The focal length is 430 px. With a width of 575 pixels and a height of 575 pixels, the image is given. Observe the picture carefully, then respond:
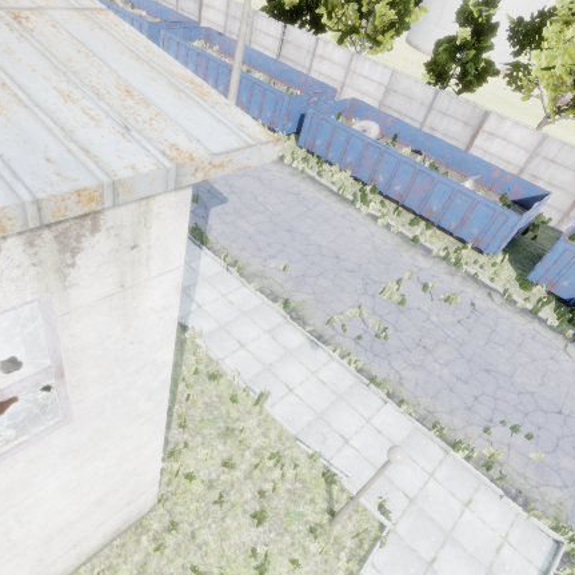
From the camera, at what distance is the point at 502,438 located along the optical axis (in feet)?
41.8

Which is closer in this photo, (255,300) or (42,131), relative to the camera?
(42,131)

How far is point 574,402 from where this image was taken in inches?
580

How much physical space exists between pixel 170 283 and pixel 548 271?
61.6 ft

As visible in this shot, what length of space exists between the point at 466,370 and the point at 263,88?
1884cm

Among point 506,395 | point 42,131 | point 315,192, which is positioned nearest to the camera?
point 42,131

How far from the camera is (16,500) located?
181 inches

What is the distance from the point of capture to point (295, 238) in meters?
17.9

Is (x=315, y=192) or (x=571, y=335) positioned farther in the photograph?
(x=315, y=192)

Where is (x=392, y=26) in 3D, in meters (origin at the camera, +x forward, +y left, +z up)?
(28.44, -6.25, 15.93)

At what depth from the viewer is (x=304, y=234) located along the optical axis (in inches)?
722

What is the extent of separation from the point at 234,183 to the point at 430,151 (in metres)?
11.4

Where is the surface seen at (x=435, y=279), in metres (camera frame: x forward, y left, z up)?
(18.21, -5.90, 0.25)

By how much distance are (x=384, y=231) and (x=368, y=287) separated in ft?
14.9

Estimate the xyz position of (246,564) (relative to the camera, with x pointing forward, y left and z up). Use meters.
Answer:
(8.29, 0.86, -5.69)

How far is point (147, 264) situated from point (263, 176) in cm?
1807

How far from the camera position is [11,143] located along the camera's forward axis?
2.63 meters

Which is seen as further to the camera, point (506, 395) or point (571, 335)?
point (571, 335)

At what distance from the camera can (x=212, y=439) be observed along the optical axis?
10.2m

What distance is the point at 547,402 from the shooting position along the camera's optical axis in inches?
567

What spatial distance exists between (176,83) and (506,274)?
18.7 meters

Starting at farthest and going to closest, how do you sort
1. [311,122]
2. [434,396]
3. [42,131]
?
1. [311,122]
2. [434,396]
3. [42,131]

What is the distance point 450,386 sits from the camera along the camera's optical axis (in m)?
13.8
